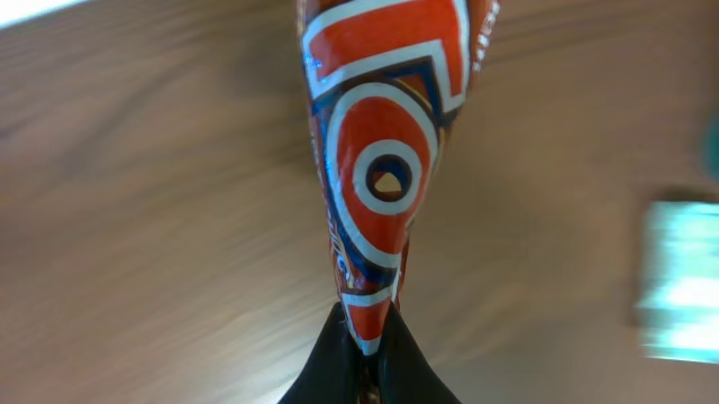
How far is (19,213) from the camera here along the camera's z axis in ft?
0.793

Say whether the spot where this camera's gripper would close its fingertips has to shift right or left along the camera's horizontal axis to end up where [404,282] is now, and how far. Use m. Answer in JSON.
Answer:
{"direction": "right", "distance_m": 0.037}

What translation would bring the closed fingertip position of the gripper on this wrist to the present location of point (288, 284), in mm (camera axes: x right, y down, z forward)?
(-49, 26, 168)

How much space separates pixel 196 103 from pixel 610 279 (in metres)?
0.349

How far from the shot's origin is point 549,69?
29.2cm

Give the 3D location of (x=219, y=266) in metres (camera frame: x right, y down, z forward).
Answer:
(-0.096, 0.047, 0.257)

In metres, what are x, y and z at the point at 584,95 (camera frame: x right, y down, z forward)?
(0.187, -0.085, 0.295)

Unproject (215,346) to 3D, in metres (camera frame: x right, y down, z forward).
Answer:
(-0.099, 0.103, 0.256)

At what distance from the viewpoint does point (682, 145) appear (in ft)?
1.002

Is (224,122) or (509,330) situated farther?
(509,330)

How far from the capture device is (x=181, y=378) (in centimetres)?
25.3

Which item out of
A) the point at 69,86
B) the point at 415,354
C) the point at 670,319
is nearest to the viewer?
the point at 415,354

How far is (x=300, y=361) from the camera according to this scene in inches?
10.34

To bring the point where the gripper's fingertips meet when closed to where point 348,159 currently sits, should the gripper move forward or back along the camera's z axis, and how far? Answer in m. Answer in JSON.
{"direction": "back", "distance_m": 0.036}

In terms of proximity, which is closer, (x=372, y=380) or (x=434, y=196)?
(x=372, y=380)

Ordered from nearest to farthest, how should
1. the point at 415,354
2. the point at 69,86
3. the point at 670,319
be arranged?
the point at 415,354 → the point at 69,86 → the point at 670,319

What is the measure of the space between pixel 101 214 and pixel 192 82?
4.36 inches

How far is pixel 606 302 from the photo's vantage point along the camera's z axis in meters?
0.294

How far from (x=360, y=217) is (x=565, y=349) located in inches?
12.05

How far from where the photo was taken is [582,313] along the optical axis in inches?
11.46

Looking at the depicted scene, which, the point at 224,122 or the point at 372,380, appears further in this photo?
the point at 224,122

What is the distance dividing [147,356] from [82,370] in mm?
42

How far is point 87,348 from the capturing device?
24.5 centimetres

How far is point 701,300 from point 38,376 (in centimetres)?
50.7

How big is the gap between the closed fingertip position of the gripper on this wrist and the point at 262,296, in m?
0.182

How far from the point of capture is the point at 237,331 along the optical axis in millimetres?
258
